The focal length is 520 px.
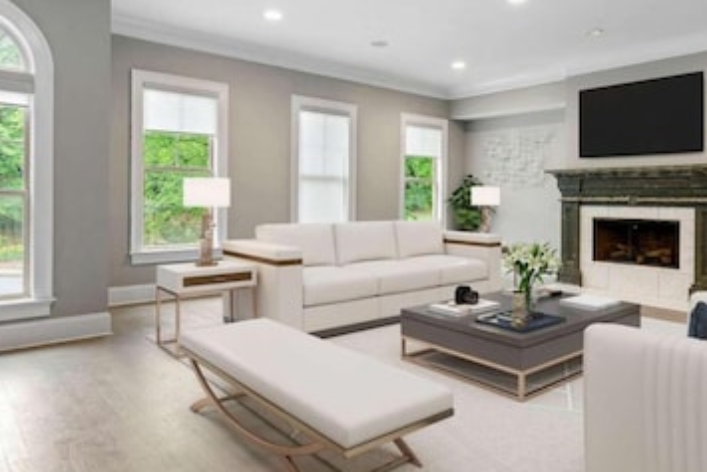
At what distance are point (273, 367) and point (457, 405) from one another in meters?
1.15

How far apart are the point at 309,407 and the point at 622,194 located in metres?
5.25

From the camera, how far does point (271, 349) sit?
8.77 feet

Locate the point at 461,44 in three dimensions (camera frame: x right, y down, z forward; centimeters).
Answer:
(129, -226, 591)

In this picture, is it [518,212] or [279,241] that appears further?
[518,212]

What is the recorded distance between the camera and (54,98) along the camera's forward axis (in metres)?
4.19

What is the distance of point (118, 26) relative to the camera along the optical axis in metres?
5.45

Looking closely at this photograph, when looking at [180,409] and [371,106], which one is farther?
[371,106]

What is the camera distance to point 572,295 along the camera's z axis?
405 centimetres

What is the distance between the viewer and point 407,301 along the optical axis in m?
4.82

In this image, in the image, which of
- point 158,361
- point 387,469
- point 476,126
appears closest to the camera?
point 387,469

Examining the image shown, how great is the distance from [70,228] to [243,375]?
8.70 feet

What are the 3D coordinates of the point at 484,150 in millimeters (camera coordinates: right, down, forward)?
(2238, -1452, 8486)

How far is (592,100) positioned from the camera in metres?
6.15

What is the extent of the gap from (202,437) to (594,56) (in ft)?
19.3

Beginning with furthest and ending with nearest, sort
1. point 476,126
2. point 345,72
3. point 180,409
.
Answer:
point 476,126 → point 345,72 → point 180,409

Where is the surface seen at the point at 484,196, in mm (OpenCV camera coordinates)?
(1908, -585, 7274)

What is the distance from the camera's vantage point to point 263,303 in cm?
432

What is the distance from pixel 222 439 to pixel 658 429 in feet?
6.43

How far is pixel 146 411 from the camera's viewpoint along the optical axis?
120 inches

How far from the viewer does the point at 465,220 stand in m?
8.45

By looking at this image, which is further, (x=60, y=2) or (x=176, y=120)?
(x=176, y=120)

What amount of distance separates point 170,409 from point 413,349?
1743 mm
